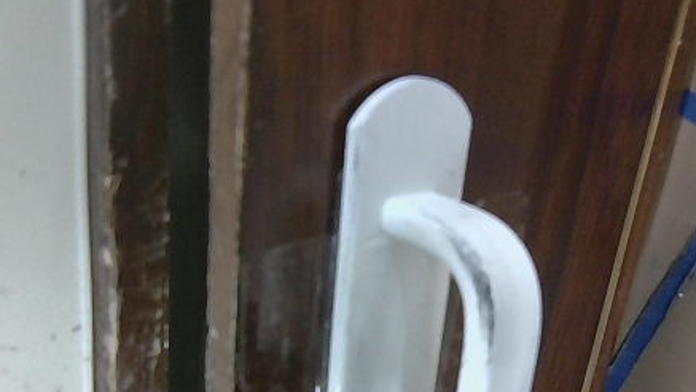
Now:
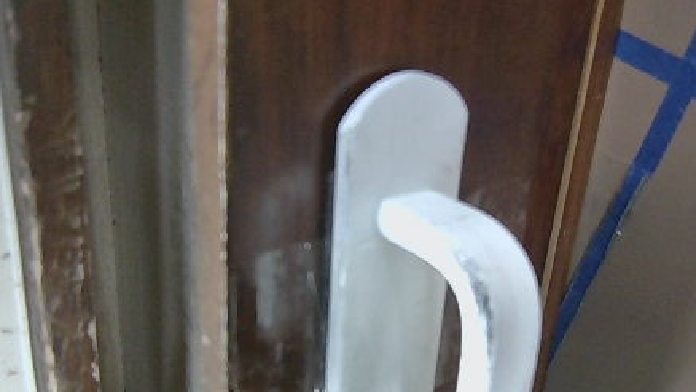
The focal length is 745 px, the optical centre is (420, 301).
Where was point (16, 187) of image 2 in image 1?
[96, 255]
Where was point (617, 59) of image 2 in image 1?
[686, 120]
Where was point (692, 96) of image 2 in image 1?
out of view
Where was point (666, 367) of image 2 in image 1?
out of view
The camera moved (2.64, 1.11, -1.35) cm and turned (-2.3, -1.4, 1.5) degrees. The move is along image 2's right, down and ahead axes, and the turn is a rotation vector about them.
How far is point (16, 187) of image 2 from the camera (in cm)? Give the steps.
Match in image 1: (96, 255)
Lens distortion: small
With the camera's turn undone = (96, 255) rotated by (2.3, 1.4, -1.5) degrees = (115, 234)
Parallax in x = 115 - 16 = 99 px
Pixels from centre = 115 - 420 = -305 px
Depth = (focal length × move right - pixels from centre × move ahead) / parallax = (745 × 2.64 - (-305) × (-1.35)) / 99 = (1966.8 - 411.75) / 99 = 1555.05 / 99 = 15.7 cm
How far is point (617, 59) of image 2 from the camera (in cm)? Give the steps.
Match in image 1: (686, 120)
Lens distortion: small
With the camera's turn undone = (686, 120) rotated by (2.3, 1.4, -1.5) degrees = (704, 79)
Parallax in x = 704 - 617 = 87 px
Pixels from centre = 704 - 420 = 284 px
Depth = (focal length × move right - pixels from centre × move ahead) / parallax = (745 × 2.64 - 284 × (-1.35)) / 87 = (1966.8 - (-383.4)) / 87 = 2350.2 / 87 = 27.0 cm
